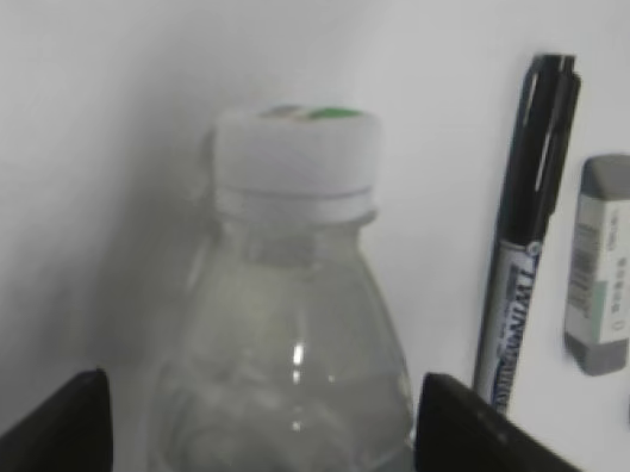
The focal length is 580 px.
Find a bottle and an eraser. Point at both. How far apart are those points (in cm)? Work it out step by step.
Bottle: at (281, 420), depth ≈ 15.2 cm
Eraser: at (597, 330), depth ≈ 17.2 cm
Gap across the image ≈ 9.5 cm
Depth gap = 17.2 - 15.2 = 2.0 cm
Distance = √(gap across the image² + depth gap²) = √(9.5² + 2.0²) = 9.7 cm
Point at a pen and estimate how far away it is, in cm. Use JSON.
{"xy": [551, 82], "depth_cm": 14.5}
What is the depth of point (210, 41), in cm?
12.9
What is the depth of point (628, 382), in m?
0.196
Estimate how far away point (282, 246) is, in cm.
14.9
